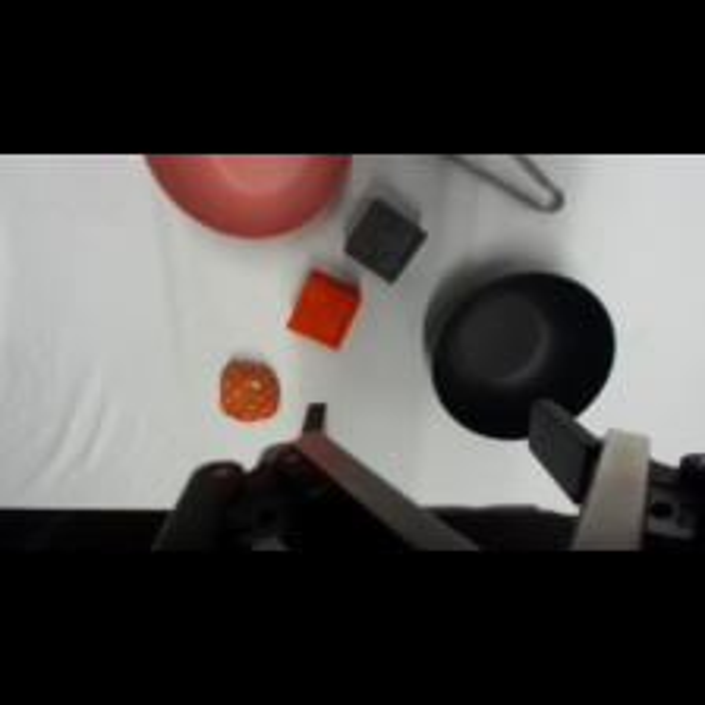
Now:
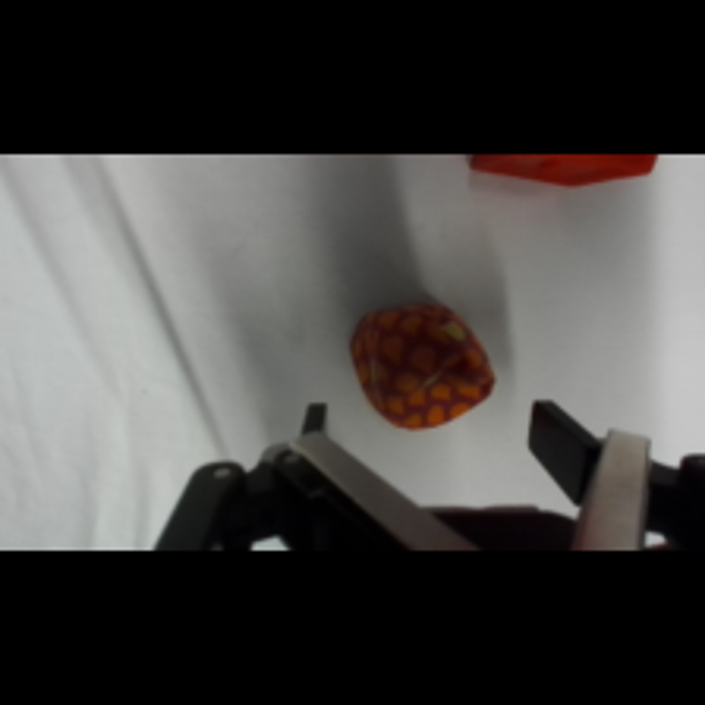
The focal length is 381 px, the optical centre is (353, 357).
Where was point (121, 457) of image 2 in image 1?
[92, 393]
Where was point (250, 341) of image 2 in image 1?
[172, 358]
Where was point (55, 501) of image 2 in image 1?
[50, 406]
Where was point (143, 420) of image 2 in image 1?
[109, 379]
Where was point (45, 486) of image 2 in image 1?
[48, 396]
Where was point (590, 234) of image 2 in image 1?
[340, 357]
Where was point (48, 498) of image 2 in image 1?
[47, 403]
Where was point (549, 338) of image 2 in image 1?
[316, 396]
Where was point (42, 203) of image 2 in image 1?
[89, 271]
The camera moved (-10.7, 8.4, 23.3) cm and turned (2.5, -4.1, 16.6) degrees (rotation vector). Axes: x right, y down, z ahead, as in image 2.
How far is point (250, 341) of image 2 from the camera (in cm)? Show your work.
In image 1: (172, 358)
Lens distortion: small
With the camera's turn undone = (172, 358) rotated by (-2.5, 4.1, -16.6) degrees = (213, 421)
Shift in y = 421 − 341 = 80 px
Pixels from centre = 421 − 357 = 64 px
Depth = (focal length × move down − pixels from centre × move ahead) / shift = (381 × 8.4 − 64 × 23.3) / 80 = (3200.4 − 1491.2) / 80 = 1709.2 / 80 = 21.4 cm
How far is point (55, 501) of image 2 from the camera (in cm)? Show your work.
In image 1: (50, 406)
Lens distortion: small
With the camera's turn undone = (50, 406) rotated by (-2.5, 4.1, -16.6) degrees = (116, 498)
Shift in x = 116 − 55 = 61 px
Pixels from centre = 116 − 353 = -237 px
Depth = (focal length × move right − pixels from centre × move ahead) / shift = (381 × (-10.7) − (-237) × 23.3) / 61 = (-4076.7 − (-5522.1)) / 61 = 1445.4 / 61 = 23.7 cm
